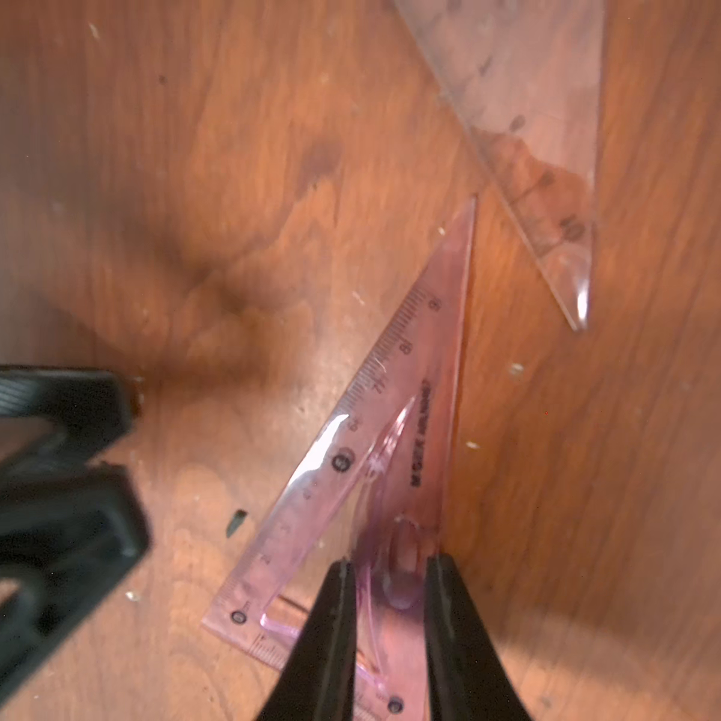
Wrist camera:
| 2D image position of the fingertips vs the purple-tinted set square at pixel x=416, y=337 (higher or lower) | lower |
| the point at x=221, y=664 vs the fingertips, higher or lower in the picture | lower |
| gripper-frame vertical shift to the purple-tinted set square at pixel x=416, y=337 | up: 2 inches |
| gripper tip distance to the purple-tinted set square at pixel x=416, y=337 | 2 inches |
